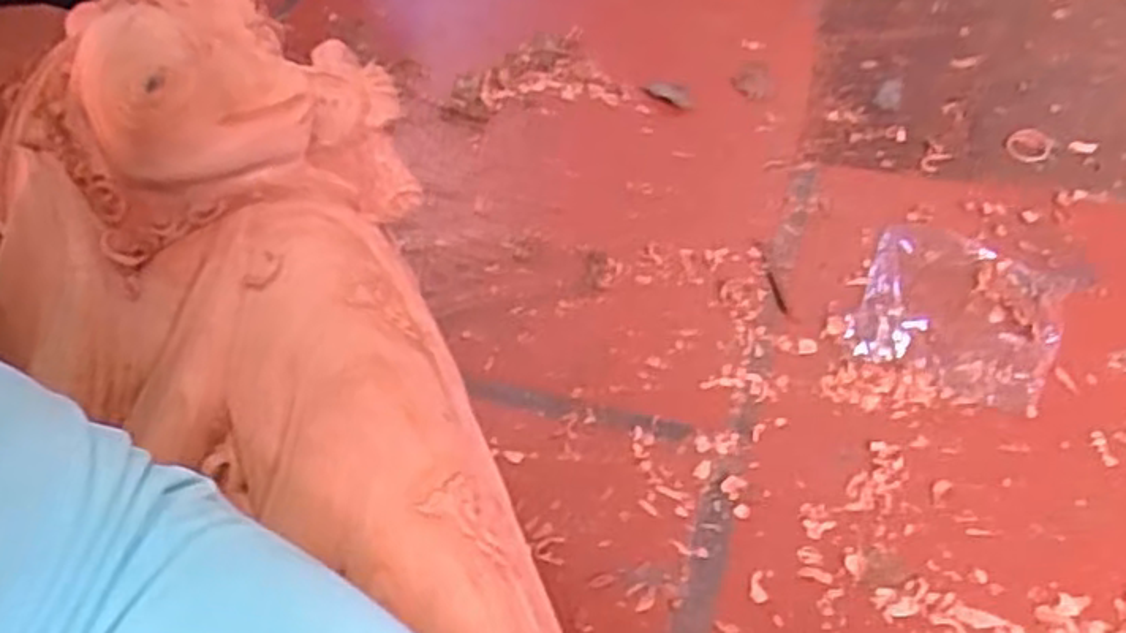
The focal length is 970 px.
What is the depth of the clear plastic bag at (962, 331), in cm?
65.3
